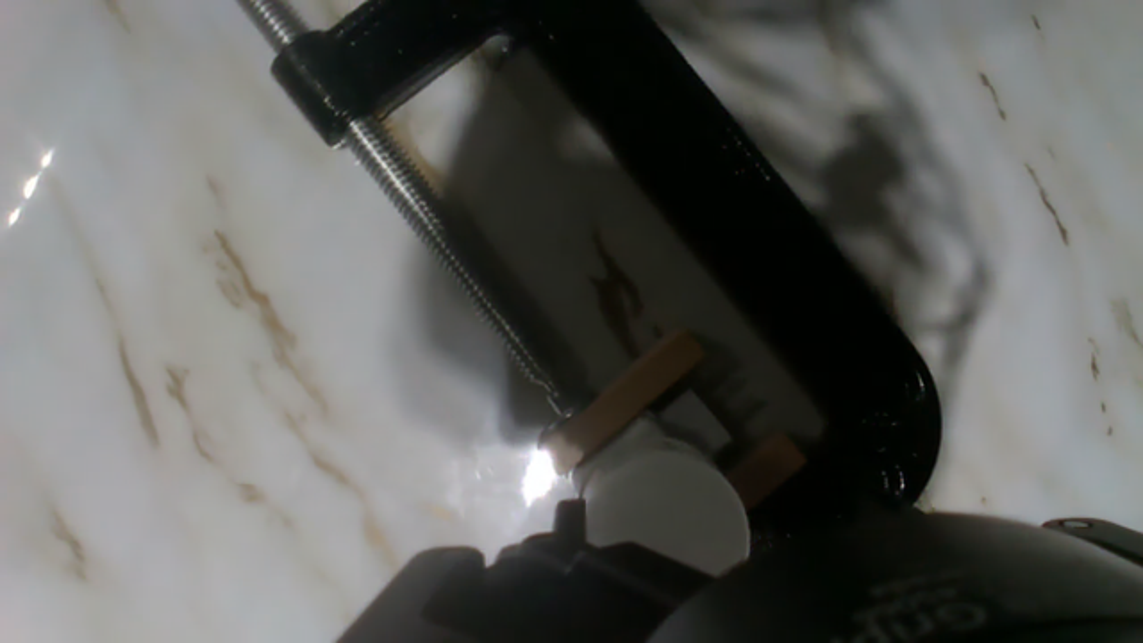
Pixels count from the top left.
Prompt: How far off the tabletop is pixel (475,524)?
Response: 0 millimetres.

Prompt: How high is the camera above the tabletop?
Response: 340 millimetres.

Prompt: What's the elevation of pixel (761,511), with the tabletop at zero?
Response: 16 millimetres.

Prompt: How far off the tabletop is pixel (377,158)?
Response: 17 millimetres.

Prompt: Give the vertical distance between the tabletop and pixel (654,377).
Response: 23 millimetres.

